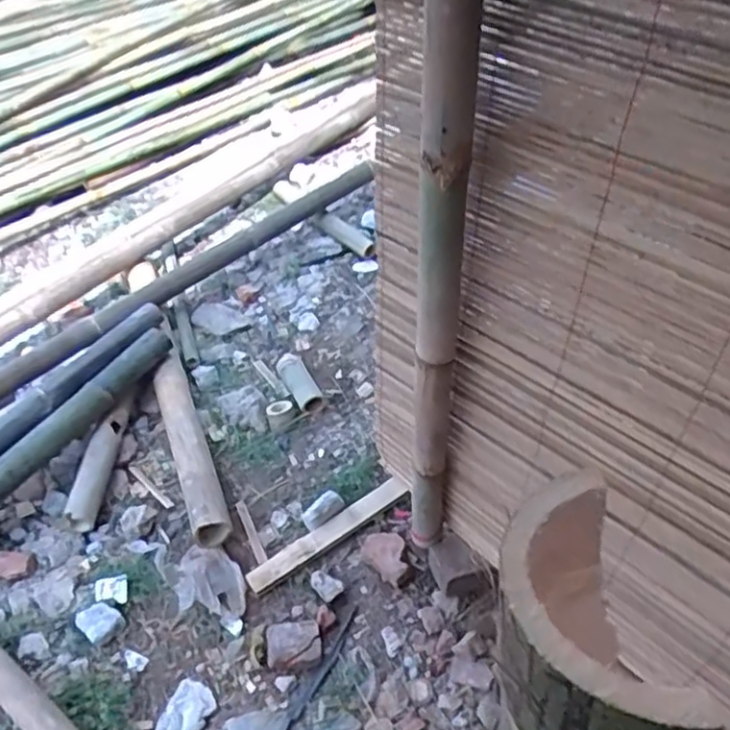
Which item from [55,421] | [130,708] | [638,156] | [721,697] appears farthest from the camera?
[55,421]

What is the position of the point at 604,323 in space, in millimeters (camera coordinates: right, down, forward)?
(331, -58, 970)

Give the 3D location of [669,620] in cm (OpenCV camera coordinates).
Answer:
(49.9, 41.9, 115.5)

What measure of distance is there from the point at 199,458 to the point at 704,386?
118.6 cm

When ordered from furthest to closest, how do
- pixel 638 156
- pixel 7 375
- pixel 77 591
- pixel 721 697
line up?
pixel 7 375 > pixel 77 591 > pixel 721 697 > pixel 638 156

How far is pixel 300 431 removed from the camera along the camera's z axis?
1843 mm

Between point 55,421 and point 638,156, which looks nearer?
point 638,156

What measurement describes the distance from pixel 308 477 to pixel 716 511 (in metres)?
0.981

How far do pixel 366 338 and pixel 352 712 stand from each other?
1039 millimetres

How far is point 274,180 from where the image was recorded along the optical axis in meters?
2.675

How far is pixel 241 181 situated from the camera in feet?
8.719

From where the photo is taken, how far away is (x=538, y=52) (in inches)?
31.92

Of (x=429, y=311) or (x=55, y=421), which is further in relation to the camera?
(x=55, y=421)

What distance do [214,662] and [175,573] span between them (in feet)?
0.735

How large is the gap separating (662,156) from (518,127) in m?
0.186

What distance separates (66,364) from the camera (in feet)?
6.276

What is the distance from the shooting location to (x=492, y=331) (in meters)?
1.112

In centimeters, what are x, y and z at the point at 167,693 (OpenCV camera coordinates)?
(-39.3, 65.3, 139.9)

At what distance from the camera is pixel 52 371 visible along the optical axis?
6.302 ft

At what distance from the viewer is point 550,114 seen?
85.0 centimetres

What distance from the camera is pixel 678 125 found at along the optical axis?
754mm

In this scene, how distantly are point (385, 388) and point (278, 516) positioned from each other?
1.492 feet

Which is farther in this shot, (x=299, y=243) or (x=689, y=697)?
(x=299, y=243)
